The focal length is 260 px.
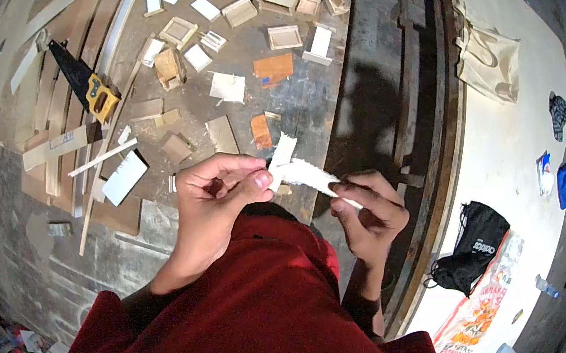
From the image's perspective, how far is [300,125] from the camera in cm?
66.0

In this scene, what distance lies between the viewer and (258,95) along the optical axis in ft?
2.14

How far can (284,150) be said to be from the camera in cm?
24.7

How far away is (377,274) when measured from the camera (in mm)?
325

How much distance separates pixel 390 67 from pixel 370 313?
1402mm

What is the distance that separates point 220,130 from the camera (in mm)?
646

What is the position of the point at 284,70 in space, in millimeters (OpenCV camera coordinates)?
(6, -282, 648)

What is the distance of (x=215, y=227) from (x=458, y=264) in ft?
2.89

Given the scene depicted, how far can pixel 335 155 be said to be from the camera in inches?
56.11

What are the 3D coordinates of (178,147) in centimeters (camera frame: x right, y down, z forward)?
(-26.5, -7.2, 61.3)

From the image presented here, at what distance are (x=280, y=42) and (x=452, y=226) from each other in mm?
790

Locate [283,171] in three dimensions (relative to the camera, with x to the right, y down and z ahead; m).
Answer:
(0.001, -0.005, 0.250)

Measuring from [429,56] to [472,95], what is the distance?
961 mm

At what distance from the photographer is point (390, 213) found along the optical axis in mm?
260

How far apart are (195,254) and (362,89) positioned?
1361mm

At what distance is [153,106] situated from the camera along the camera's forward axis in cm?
63.2

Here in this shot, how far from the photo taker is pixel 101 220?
63.7 cm

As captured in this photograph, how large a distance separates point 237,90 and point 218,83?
5.8 cm
